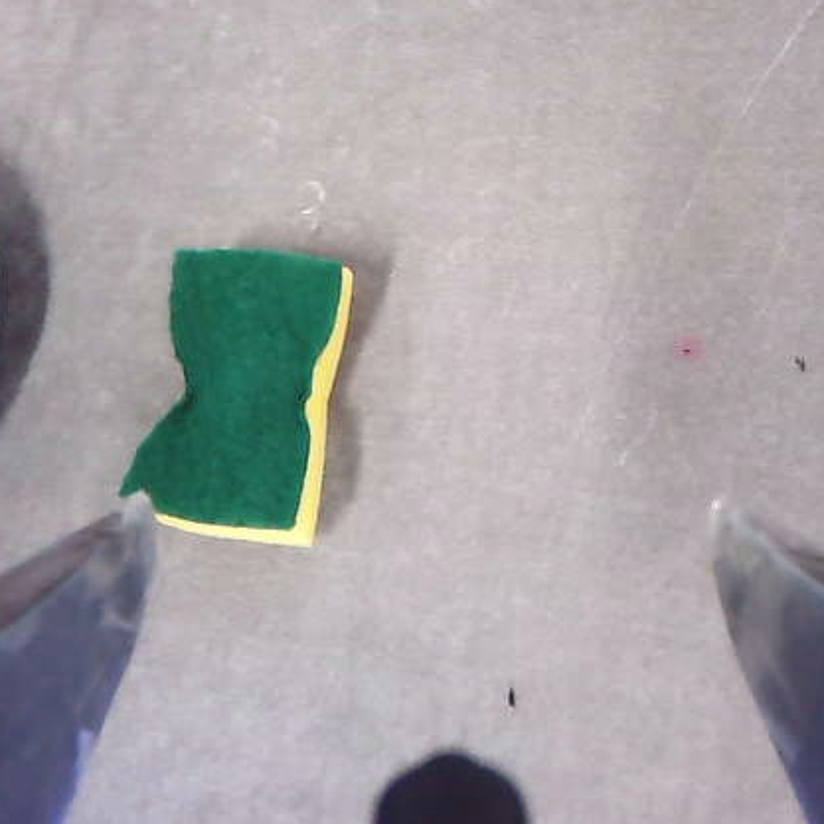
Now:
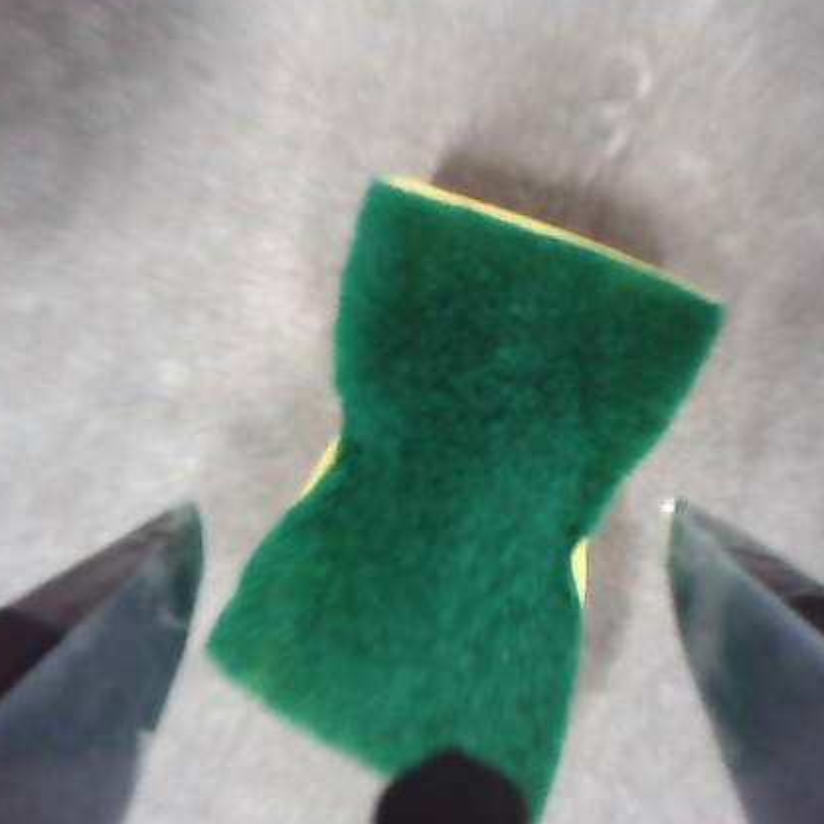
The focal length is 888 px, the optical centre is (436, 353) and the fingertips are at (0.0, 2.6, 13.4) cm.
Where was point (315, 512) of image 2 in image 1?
[169, 412]
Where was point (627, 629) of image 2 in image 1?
[362, 463]
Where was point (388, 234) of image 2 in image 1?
[184, 269]
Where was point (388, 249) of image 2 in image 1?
[185, 277]
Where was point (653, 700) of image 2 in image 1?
[381, 498]
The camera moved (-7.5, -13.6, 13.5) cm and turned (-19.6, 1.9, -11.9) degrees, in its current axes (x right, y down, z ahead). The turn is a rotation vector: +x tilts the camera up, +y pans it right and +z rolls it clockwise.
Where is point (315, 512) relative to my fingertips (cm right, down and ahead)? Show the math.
Same point in image 1: (169, 412)
Lens distortion: small
Corrected for the turn = (169, 412) rotated by (19.6, -1.9, 11.9) degrees = (149, 38)
Parallax in y = 38 - 512 = -474 px
Pixels from centre = 38 - 353 = -315 px
Depth = (focal length · move down - pixels from centre · move ahead) / parallax = (888 · (-13.6) - (-315) · 13.5) / (-474) = (-12076.8 - (-4252.5)) / (-474) = -7824.3 / (-474) = 16.5 cm
Right of the camera = (x - centre x) · depth / focal length = (315 - 436) · 16.5 / 888 = -2.2 cm
Down from the camera = (y - centre y) · depth / focal length = (512 - 353) · 16.5 / 888 = 3.0 cm
Offset = (right, down, depth) - fingertips = (-2.2, 3.0, 16.5) - (0.0, 2.6, 13.4) = (-2.2, 0.4, 3.1) cm
If I closed now, would that point be between the fingertips? no
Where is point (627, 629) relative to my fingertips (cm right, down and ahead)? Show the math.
Same point in image 1: (362, 463)
Lens distortion: small
Corrected for the turn = (362, 463) rotated by (19.6, -1.9, 11.9) degrees = (341, 136)
Parallax in y = 136 - 629 = -493 px
Pixels from centre = 136 - 353 = -217 px
Depth = (focal length · move down - pixels from centre · move ahead) / parallax = (888 · (-13.6) - (-217) · 13.5) / (-493) = (-12076.8 - (-2929.5)) / (-493) = -9147.3 / (-493) = 18.6 cm
Right of the camera = (x - centre x) · depth / focal length = (627 - 436) · 18.6 / 888 = 4.0 cm
Down from the camera = (y - centre y) · depth / focal length = (629 - 353) · 18.6 / 888 = 5.8 cm
Offset = (right, down, depth) - fingertips = (4.0, 5.8, 18.6) - (0.0, 2.6, 13.4) = (4.0, 3.2, 5.2) cm
If I closed now, would that point be between the fingertips? no
